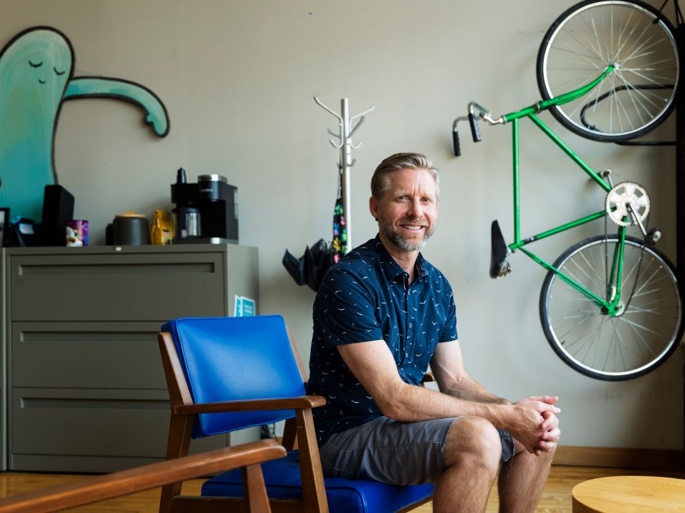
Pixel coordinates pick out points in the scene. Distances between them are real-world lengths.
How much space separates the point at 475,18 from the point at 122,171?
190 centimetres

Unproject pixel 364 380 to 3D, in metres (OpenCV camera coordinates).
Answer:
(0.05, 0.30, 1.70)

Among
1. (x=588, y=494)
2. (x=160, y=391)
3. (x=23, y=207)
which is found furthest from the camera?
(x=23, y=207)

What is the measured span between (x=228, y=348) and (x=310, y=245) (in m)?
1.54

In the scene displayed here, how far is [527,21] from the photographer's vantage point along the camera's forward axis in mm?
3303

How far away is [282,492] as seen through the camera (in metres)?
1.66

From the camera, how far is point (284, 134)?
351 centimetres

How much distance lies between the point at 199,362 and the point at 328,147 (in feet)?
5.88

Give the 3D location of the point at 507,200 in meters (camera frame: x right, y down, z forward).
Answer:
(0.77, -0.26, 3.32)

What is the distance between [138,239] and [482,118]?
5.52ft

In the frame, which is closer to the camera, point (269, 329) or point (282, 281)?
point (269, 329)

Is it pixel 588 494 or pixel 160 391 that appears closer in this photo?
pixel 588 494

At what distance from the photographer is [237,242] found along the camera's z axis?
3.47 metres

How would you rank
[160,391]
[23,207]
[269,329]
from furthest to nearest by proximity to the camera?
1. [23,207]
2. [160,391]
3. [269,329]

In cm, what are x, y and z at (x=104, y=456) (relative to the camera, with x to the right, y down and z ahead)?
(-106, 89, 319)

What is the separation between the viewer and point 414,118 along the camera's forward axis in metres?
3.39

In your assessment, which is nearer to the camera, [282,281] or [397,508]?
[397,508]

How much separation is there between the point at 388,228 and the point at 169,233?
1.76m

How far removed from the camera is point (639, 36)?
3.18 meters

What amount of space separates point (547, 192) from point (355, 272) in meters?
1.76

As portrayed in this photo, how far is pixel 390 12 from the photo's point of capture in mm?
3408

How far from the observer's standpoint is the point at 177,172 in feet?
11.5

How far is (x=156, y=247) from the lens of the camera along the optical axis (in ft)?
10.3
